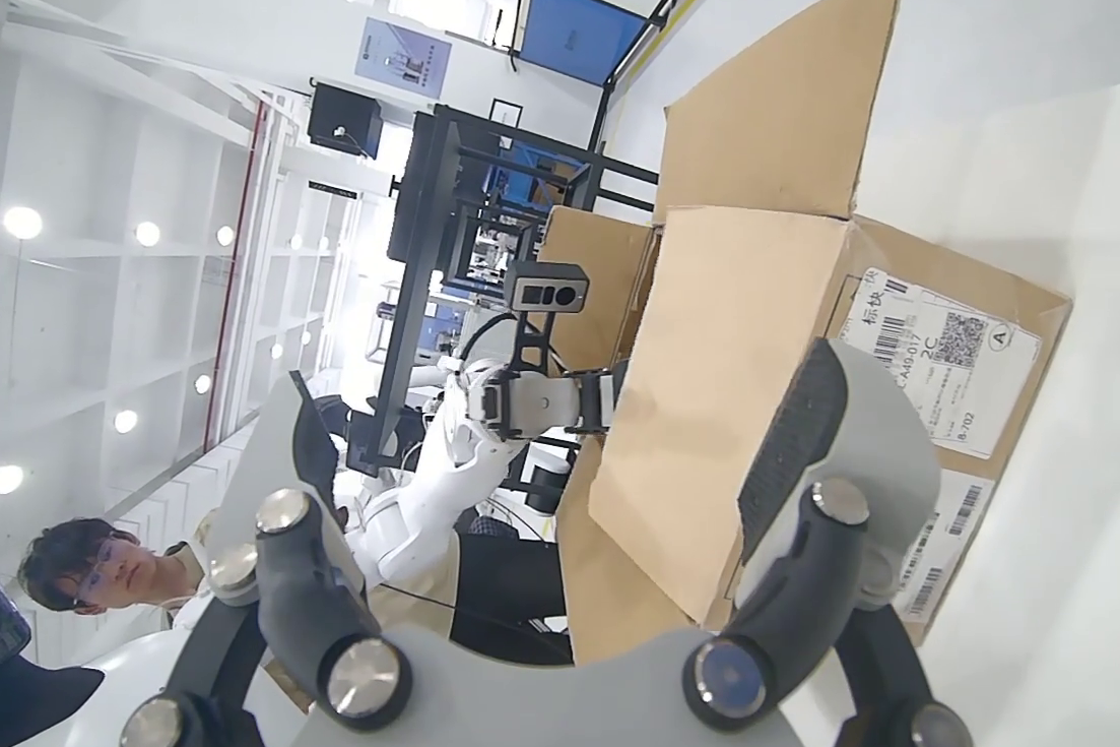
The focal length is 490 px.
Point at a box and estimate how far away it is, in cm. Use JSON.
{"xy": [768, 260], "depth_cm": 26.1}
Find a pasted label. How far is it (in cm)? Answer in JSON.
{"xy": [962, 365], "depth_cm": 24.4}
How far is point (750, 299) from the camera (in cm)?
26.8
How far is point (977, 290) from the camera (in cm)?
23.6
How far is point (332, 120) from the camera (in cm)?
359.5
